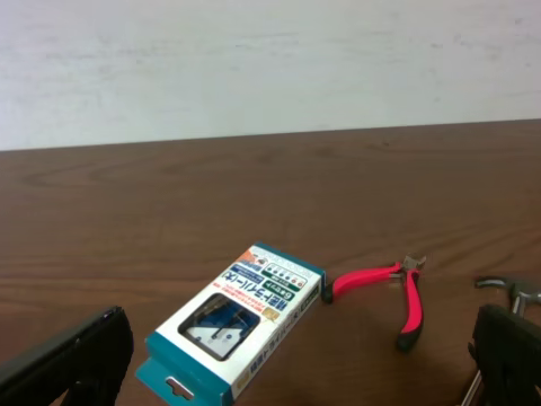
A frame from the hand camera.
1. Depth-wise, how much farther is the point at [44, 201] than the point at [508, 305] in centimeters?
About 18.8 cm
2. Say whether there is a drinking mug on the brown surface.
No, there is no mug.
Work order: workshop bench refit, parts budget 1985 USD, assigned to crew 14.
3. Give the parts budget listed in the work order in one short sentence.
The parts budget is 1985 USD.
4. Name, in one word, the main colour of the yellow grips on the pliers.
Red
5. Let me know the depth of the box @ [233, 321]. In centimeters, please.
About 28.1 cm
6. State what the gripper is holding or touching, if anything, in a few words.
Nothing, it looks empty.
